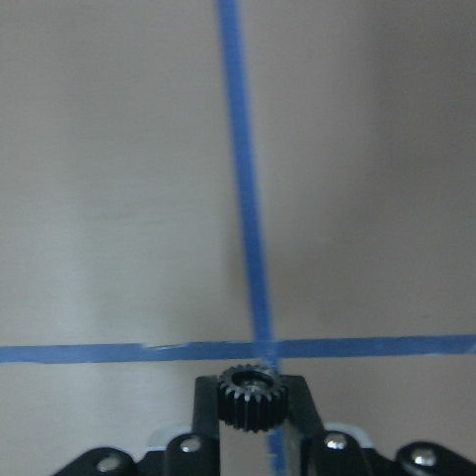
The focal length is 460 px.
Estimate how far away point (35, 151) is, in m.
0.23
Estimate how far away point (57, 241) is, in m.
0.24
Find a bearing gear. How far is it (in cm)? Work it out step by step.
Location: (251, 398)
Opposite edges: (218, 398), (288, 398)
Size in pixels = 288 - 218 = 70 px
Physical size ≈ 2.2 cm
Depth = focal length · physical size / size in pixels = 460 · 2.2 / 70 = 14.5 cm
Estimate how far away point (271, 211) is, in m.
0.23
